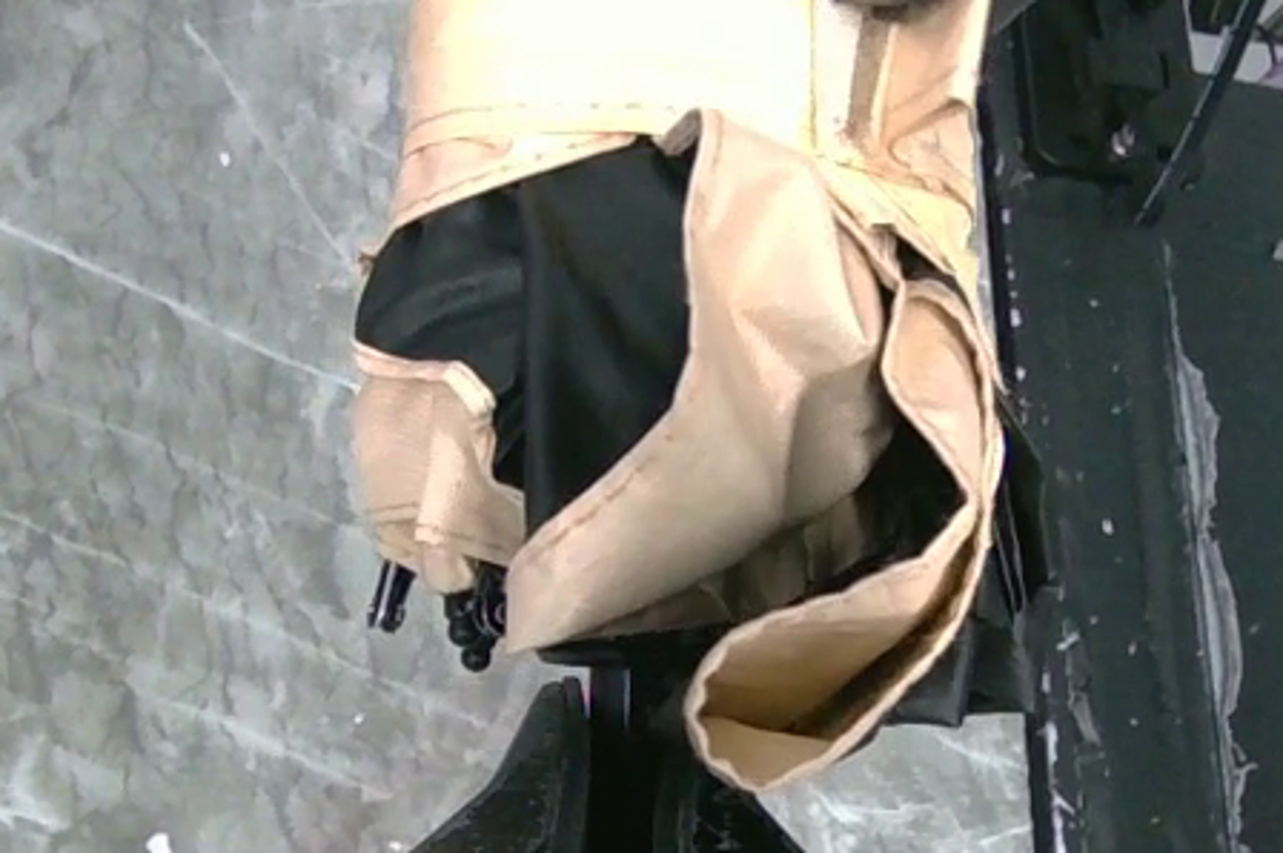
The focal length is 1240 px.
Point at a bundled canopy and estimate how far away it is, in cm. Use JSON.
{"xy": [680, 410], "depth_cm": 9.7}
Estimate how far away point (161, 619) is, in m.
0.339
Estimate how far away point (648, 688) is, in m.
0.119
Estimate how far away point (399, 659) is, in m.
0.351
